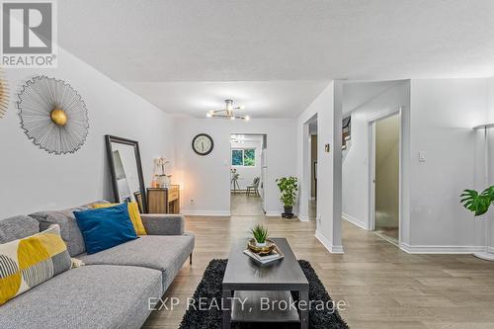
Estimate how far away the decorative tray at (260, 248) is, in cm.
201.5
